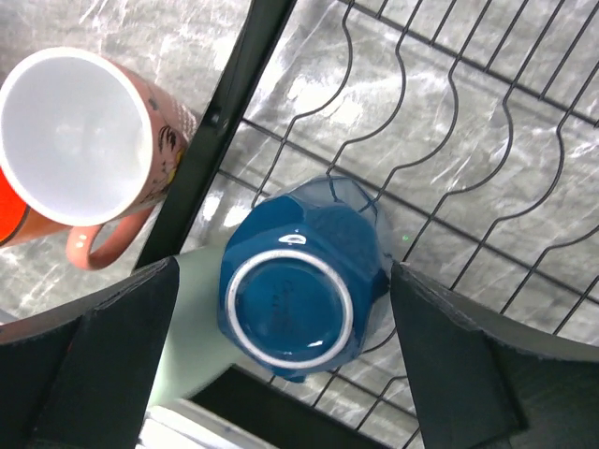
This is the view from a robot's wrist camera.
Q1. Is the blue cup at (x=299, y=289) at less than 20 centimetres from the camera? Format: JSON
A1. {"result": true}

Q2. I'd like to know which is nearer the camera: the spot at (x=378, y=256) or the spot at (x=374, y=173). Format: JSON
A2. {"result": "spot at (x=378, y=256)"}

Q3. what depth is the spot at (x=558, y=84) at
Measure in cm. No need to be exact. Format: JSON
A3. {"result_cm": 23}

Q4. Let me know the depth of the spot at (x=241, y=261). Measure in cm. No need to be exact. Format: JSON
A4. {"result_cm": 14}

Q5. How do the spot at (x=166, y=286) and the spot at (x=107, y=252) compare, which is closer to the camera? Format: JSON
A5. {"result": "spot at (x=166, y=286)"}

Q6. What depth would a depth sensor at the camera report for the spot at (x=445, y=296) in cm? No need to be exact. Format: JSON
A6. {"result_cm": 11}

Q7. How far is the spot at (x=374, y=173) from the blue cup at (x=299, y=289) in cm? No need to be exact. Format: JSON
A7. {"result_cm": 14}

